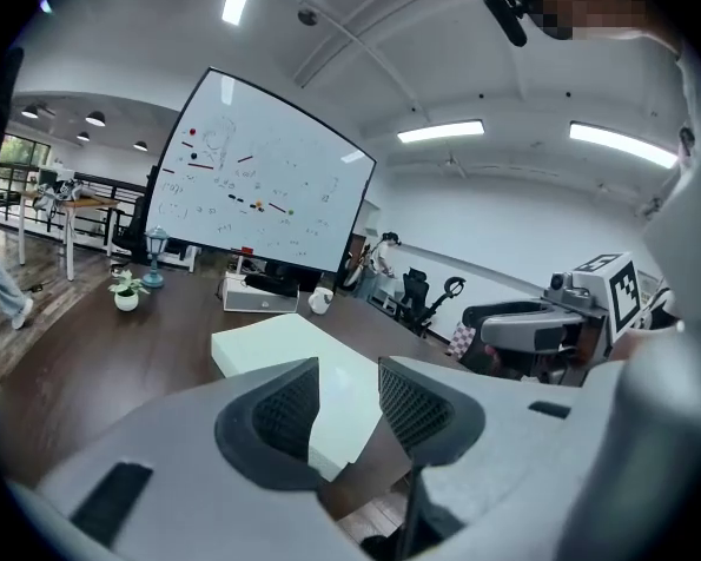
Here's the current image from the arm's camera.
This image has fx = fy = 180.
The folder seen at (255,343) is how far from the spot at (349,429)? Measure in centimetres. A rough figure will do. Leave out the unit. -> 23
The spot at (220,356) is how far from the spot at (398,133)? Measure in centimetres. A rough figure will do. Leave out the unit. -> 309
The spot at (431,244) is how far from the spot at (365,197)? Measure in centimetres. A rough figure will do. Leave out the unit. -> 172
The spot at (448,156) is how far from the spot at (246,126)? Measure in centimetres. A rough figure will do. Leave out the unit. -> 340
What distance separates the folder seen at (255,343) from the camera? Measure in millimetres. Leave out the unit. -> 317
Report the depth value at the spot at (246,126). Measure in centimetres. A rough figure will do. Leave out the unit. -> 63
